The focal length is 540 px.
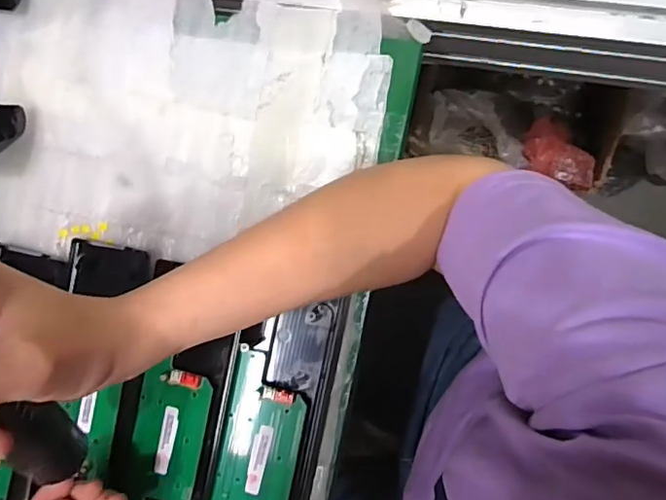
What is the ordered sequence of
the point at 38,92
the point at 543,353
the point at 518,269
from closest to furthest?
1. the point at 543,353
2. the point at 518,269
3. the point at 38,92

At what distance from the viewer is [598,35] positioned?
372mm

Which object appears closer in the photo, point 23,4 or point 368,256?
point 368,256

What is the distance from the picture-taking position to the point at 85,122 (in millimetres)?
416

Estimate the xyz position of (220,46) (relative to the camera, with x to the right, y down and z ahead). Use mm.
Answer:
(-83, -151, 405)

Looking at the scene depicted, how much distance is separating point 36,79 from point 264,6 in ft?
0.617

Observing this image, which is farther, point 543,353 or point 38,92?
point 38,92

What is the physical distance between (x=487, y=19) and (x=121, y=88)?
0.273 meters

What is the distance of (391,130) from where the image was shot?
388 millimetres

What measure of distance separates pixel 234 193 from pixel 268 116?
0.061 m

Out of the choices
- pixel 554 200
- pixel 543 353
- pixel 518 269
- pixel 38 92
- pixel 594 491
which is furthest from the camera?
pixel 38 92

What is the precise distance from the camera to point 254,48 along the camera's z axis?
1.309ft

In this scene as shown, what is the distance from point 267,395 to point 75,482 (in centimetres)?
12.8

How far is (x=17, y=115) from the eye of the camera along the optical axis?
41.0cm

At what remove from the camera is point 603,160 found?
0.897 meters

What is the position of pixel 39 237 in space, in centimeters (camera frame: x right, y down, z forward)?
(-22.8, -0.9, 42.3)

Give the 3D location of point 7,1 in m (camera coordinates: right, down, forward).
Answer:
(-0.250, -0.191, 0.421)

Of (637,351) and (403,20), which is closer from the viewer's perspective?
(637,351)

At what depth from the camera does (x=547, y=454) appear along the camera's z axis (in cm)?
21.2

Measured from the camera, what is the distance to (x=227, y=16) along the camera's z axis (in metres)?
0.407

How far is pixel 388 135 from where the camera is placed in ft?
1.272

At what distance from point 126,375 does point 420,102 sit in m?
0.805

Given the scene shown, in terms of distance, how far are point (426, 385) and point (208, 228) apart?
286 millimetres
